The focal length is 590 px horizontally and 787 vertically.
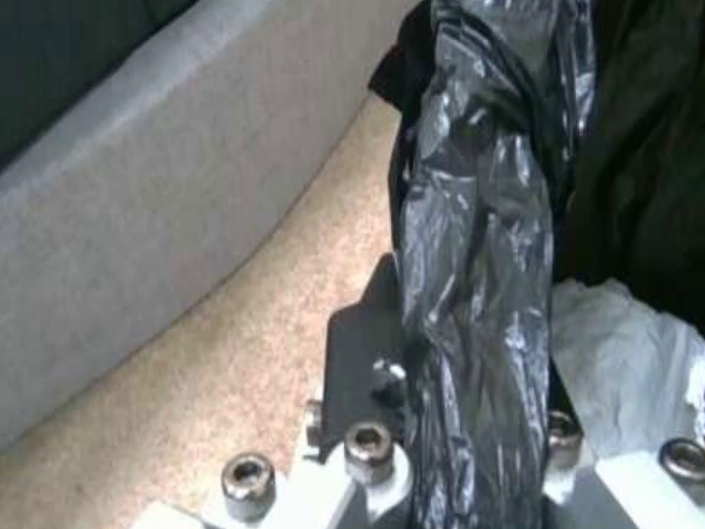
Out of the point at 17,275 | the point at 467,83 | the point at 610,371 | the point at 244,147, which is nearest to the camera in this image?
the point at 467,83

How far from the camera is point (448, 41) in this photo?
121 millimetres

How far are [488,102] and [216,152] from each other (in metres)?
0.396

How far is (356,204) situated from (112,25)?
253 mm

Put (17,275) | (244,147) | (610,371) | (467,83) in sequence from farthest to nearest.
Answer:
(244,147) → (17,275) → (610,371) → (467,83)

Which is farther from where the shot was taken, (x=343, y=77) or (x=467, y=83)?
(x=343, y=77)

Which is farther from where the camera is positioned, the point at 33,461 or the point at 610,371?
the point at 33,461

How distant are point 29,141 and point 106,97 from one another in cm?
5.7

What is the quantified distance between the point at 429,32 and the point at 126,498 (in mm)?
411

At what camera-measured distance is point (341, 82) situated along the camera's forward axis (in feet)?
1.980

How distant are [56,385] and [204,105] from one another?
219 millimetres

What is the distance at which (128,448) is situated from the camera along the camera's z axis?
471 millimetres

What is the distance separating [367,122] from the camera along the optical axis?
2.133 ft

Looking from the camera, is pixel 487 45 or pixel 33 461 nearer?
pixel 487 45

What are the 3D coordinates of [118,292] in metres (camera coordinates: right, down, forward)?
(-0.193, 0.018, 0.477)

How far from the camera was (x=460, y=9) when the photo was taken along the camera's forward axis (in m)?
0.123

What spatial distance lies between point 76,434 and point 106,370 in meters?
0.048

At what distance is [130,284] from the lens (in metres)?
0.481

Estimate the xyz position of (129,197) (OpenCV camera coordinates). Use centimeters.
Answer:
(-17.0, -3.8, 44.3)

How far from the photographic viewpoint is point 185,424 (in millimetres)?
475

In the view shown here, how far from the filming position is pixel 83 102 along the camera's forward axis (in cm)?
41.5

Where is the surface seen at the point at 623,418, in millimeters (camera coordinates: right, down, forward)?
(112, 48, 240)

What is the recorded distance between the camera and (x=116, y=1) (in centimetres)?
41.3
